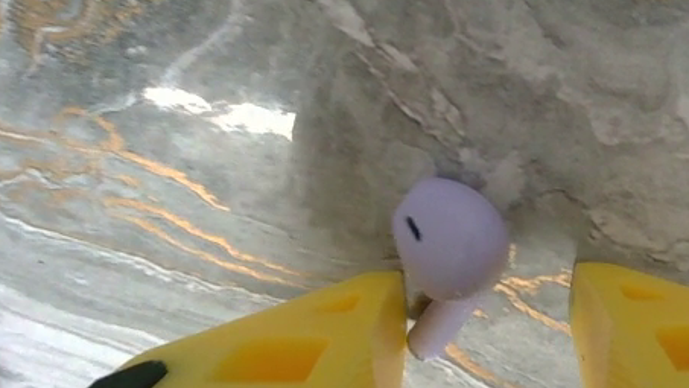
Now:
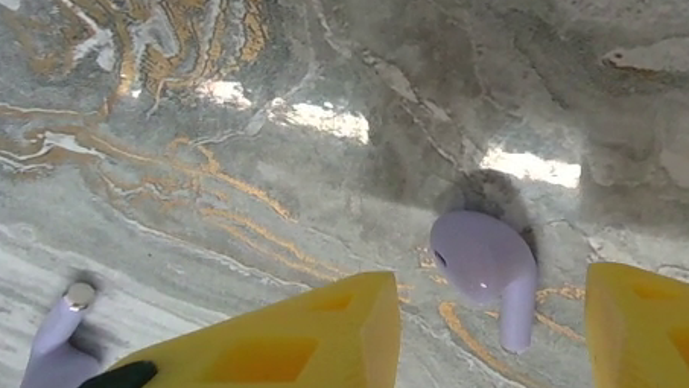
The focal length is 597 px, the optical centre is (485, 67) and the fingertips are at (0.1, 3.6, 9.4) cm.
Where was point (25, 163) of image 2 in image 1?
out of view
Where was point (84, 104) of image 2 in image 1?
out of view
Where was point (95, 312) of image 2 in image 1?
out of view
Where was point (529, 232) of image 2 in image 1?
[516, 208]
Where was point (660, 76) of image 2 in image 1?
[677, 1]
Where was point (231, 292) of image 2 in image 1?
[149, 304]
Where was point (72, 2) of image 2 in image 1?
out of view
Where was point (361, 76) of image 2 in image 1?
[300, 15]
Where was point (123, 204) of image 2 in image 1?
[1, 199]
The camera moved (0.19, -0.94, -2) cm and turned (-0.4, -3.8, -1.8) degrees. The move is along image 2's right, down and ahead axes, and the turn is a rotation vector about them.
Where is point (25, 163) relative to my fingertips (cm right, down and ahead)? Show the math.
In image 1: out of view, so can't triangulate
Estimated depth ≈ 11.4 cm
Right of the camera = (x − centre x) × depth / focal length = (25 − 485) × 11.4 / 597 = -8.8 cm
Down from the camera = (y − centre y) × depth / focal length = (163 − 67) × 11.4 / 597 = 1.8 cm
From the fingertips = (right, down, depth) − fingertips = (-8.8, 1.8, 11.4) − (0.1, 3.6, 9.4) = (-8.9, -1.8, 2.0) cm
Is that point where the fingertips would close? no
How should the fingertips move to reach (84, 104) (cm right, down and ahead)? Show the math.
In image 1: out of view, so can't triangulate
Estimated depth ≈ 10.7 cm
Right of the camera = (x − centre x) × depth / focal length = (84 − 485) × 10.7 / 597 = -7.2 cm
Down from the camera = (y − centre y) × depth / focal length = (104 − 67) × 10.7 / 597 = 0.7 cm
From the fingertips = (right, down, depth) − fingertips = (-7.2, 0.7, 10.7) − (0.1, 3.6, 9.4) = (-7.3, -2.9, 1.3) cm
Is that point where the fingertips would close? no
